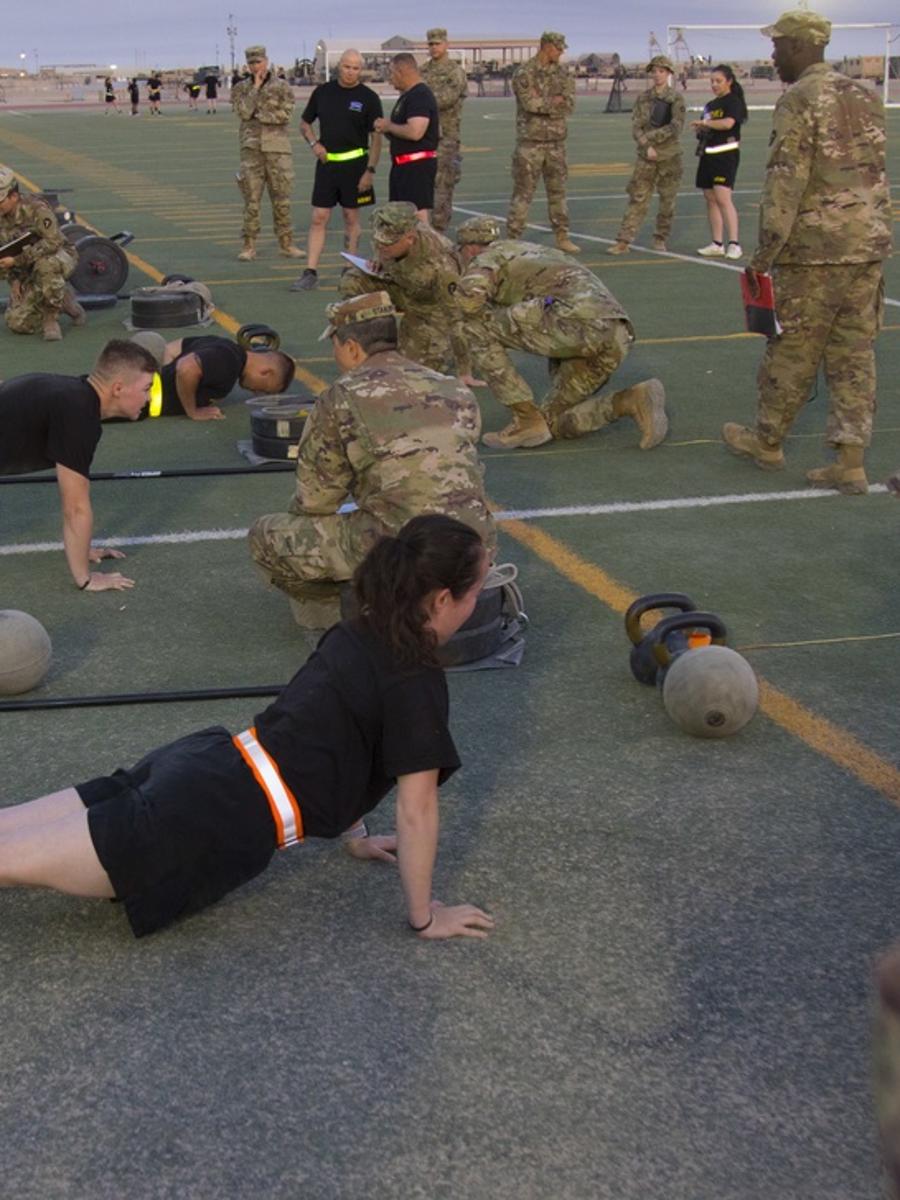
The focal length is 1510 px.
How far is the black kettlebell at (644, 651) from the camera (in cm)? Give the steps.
Endpoints: (683, 593), (634, 677)
Physical size ≈ 37.1 cm
Size in pixels = √((683 − 634)² + (677 − 593)²) = 97 px
Depth = focal length × physical size / size in pixels = 1510 × 37.1 / 97 = 577.5 cm
